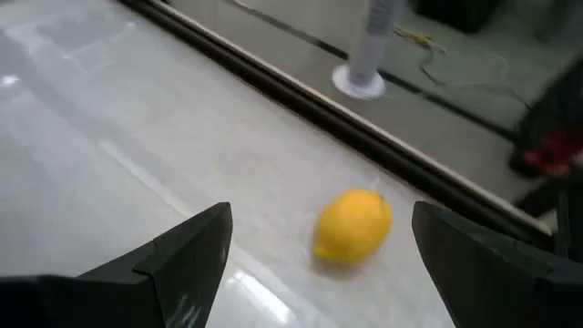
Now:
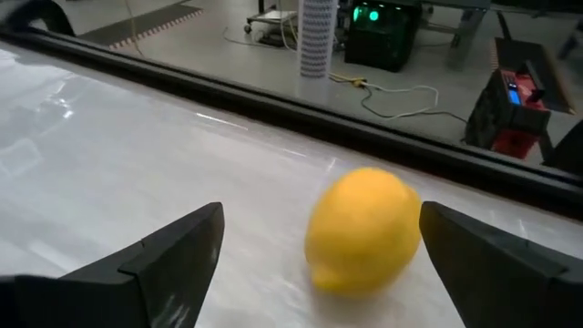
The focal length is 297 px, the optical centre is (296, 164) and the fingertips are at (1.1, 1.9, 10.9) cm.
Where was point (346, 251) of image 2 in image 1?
[336, 243]
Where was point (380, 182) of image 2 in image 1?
[366, 202]
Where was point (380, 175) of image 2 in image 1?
[370, 199]
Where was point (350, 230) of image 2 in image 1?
[340, 231]
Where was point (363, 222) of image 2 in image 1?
[348, 228]
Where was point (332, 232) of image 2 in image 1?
[330, 229]
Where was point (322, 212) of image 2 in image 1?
[327, 215]
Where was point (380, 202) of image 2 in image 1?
[362, 218]
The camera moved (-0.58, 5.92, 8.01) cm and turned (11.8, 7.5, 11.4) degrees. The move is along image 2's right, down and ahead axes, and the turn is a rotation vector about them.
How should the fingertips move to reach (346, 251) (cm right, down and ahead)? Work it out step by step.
Same point in image 1: (336, 243)
Lens distortion: small
Without the rotation = (336, 243) rotated by (-11.8, -7.5, -11.4) degrees = (321, 305)
Parallax in y = 305 - 251 = 54 px
Pixels from centre = 305 - 164 = 141 px
Depth = (focal length * move down - pixels from centre * move ahead) / parallax = (297 * 5.92 - 141 * 8.01) / 54 = (1758.24 - 1129.41) / 54 = 628.83 / 54 = 11.6 cm
Right of the camera = (x - centre x) * depth / focal length = (346 - 296) * 11.6 / 297 = 2.0 cm
Down from the camera = (y - centre y) * depth / focal length = (251 - 164) * 11.6 / 297 = 3.4 cm
Offset = (right, down, depth) - fingertips = (2.0, 3.4, 11.6) - (1.1, 1.9, 10.9) = (0.9, 1.5, 0.7) cm
Between the fingers? maybe
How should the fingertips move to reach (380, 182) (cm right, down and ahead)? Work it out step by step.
Same point in image 1: (366, 202)
Lens distortion: small
Without the rotation = (366, 202) rotated by (-11.8, -7.5, -11.4) degrees = (341, 253)
Parallax in y = 253 - 182 = 71 px
Pixels from centre = 253 - 164 = 89 px
Depth = (focal length * move down - pixels from centre * move ahead) / parallax = (297 * 5.92 - 89 * 8.01) / 71 = (1758.24 - 712.89) / 71 = 1045.35 / 71 = 14.7 cm
Right of the camera = (x - centre x) * depth / focal length = (380 - 296) * 14.7 / 297 = 4.2 cm
Down from the camera = (y - centre y) * depth / focal length = (182 - 164) * 14.7 / 297 = 0.9 cm
Offset = (right, down, depth) - fingertips = (4.2, 0.9, 14.7) - (1.1, 1.9, 10.9) = (3.1, -1.0, 3.8) cm
Between the fingers? no
